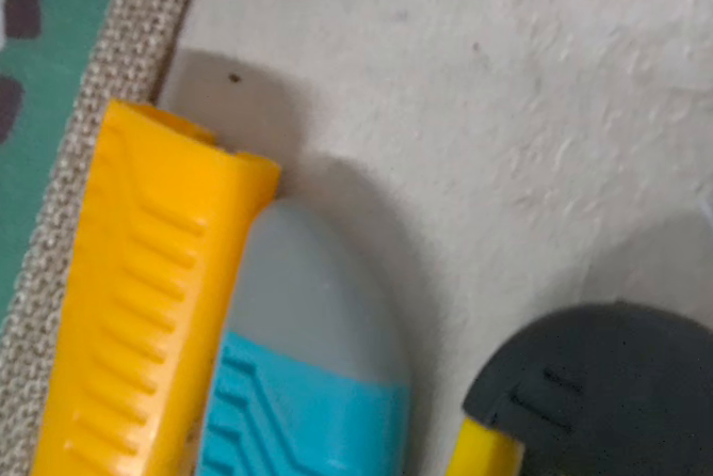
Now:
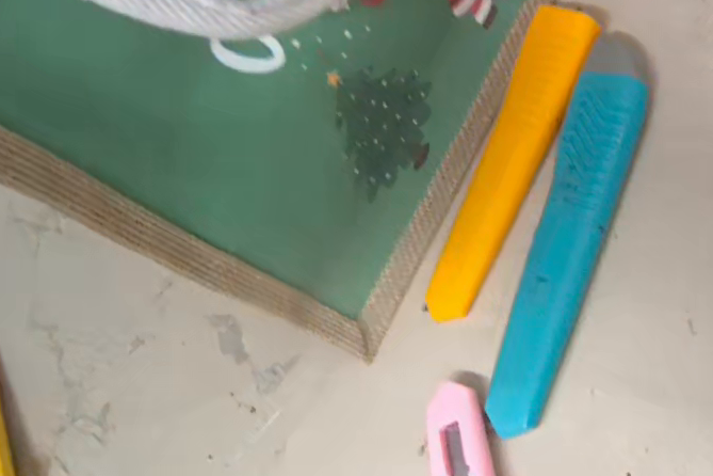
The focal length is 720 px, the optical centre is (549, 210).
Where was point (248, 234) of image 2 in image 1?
out of view
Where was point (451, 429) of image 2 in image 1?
out of view
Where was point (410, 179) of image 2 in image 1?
out of view
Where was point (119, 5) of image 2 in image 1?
out of view
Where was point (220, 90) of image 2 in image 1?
out of view
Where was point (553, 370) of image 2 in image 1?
out of view
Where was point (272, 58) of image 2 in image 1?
out of view
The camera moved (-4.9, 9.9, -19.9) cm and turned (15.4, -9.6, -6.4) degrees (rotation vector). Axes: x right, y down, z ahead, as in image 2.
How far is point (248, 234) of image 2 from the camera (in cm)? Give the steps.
In image 1: out of view, so can't triangulate
Depth ≈ 27.9 cm
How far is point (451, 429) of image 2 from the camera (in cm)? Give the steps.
In image 1: out of view, so can't triangulate
Depth ≈ 29.3 cm
